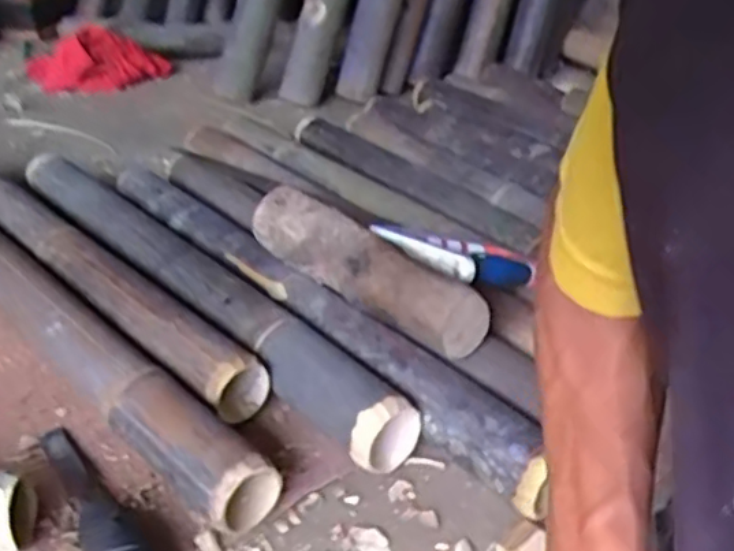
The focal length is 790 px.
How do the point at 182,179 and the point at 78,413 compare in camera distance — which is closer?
the point at 78,413

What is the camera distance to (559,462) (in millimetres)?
348

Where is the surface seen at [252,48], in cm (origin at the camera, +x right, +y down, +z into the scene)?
(-17.7, -34.9, 121.1)

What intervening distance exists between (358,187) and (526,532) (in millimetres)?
503

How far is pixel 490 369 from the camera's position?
0.648 meters

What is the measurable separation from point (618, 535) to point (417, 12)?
1.051 meters

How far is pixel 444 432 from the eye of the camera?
59.5 cm

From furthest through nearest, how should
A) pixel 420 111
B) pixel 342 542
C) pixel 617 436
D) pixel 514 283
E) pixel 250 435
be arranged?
pixel 420 111 → pixel 514 283 → pixel 250 435 → pixel 342 542 → pixel 617 436

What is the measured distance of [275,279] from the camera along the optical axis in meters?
0.753

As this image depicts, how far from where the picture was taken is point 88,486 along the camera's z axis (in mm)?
579

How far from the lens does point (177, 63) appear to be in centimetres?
148.5

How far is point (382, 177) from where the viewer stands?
0.975 meters

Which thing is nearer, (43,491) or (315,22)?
(43,491)

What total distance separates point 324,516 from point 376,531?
4.2 cm

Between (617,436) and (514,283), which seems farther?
(514,283)

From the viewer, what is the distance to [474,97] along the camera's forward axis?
3.751 ft

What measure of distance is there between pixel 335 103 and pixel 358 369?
0.749 meters

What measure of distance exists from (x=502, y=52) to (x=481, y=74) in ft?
0.211

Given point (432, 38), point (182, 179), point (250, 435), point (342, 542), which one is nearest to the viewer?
point (342, 542)

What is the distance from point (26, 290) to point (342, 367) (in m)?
0.337

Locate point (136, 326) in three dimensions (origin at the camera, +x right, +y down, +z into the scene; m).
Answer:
(-0.200, 0.044, 0.685)

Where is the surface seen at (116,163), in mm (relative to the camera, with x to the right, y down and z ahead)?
(-380, -170, 1196)

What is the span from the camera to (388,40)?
1.238 meters
